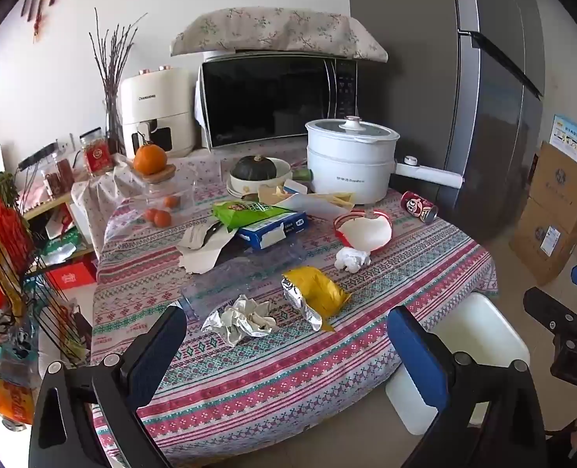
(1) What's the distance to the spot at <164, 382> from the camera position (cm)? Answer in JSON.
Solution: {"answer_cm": 22.9}
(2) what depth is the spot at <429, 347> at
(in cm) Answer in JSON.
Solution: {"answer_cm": 6.8}
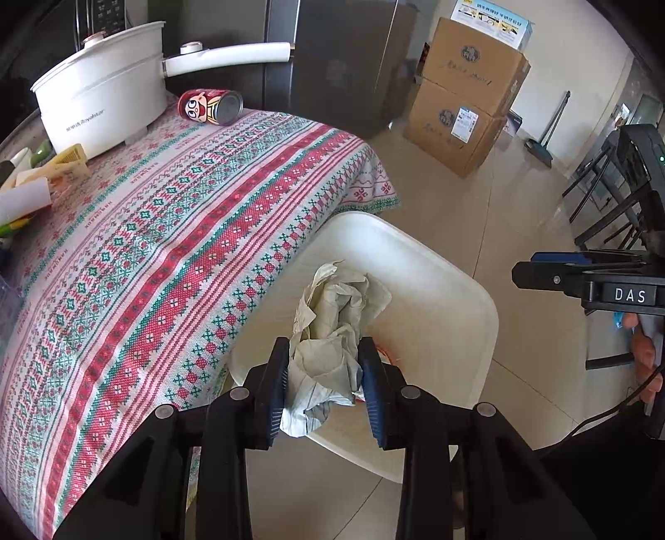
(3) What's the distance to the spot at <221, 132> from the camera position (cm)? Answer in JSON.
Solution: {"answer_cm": 26.5}
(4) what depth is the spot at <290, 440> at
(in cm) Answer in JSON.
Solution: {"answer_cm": 36.7}
